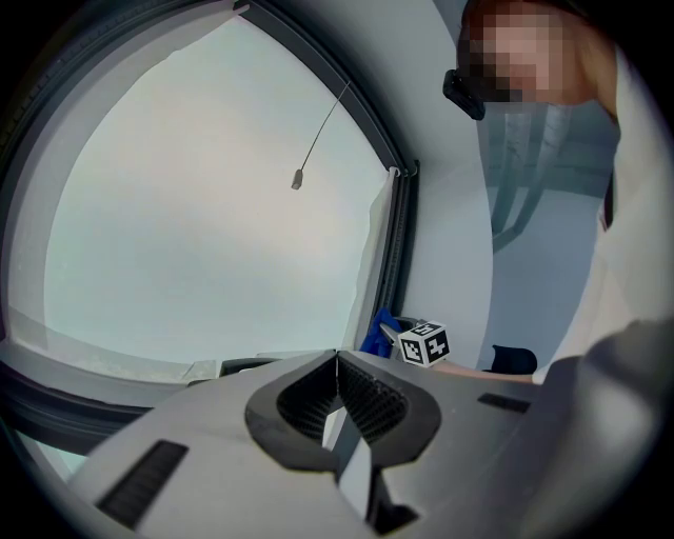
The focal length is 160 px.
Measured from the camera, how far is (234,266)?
0.724 feet

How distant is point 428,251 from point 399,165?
1.090 ft

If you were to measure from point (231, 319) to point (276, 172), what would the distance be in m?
0.27

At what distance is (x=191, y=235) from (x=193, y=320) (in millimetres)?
120

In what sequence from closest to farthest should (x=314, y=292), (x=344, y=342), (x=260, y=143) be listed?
(x=260, y=143)
(x=314, y=292)
(x=344, y=342)

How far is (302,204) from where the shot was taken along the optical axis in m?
0.30

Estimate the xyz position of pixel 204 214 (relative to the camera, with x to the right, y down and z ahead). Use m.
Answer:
(-0.184, -0.080, 0.179)

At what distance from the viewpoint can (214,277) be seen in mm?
199

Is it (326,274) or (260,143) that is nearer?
(260,143)

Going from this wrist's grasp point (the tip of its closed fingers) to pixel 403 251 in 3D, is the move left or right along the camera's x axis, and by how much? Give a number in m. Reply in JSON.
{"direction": "right", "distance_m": 0.226}

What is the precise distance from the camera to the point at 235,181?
0.665 feet

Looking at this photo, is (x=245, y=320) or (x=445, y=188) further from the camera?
(x=445, y=188)

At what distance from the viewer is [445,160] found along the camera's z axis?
50.5 centimetres

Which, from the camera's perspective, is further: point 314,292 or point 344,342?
point 344,342

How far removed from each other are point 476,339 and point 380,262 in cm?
37.0

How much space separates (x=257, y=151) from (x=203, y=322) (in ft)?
0.95

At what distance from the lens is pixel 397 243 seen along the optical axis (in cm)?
50.8

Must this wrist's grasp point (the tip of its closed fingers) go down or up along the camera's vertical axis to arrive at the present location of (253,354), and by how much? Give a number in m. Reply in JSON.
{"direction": "down", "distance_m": 0.097}

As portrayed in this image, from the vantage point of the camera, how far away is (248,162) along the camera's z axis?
21.1 cm

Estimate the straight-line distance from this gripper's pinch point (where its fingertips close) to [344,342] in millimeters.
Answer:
387

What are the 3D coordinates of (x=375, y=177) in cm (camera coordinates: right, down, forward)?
(14.0, -33.1, 50.6)

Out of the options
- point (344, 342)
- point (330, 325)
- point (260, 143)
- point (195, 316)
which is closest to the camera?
point (195, 316)

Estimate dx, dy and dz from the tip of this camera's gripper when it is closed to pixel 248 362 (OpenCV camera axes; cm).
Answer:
(-14.9, 9.5, 10.6)

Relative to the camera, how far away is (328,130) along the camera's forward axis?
1.061 feet

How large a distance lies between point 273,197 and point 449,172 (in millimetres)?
661

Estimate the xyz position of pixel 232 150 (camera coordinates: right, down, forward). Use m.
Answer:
(-0.162, -0.191, 0.187)

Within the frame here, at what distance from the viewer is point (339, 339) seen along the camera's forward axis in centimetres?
44.0
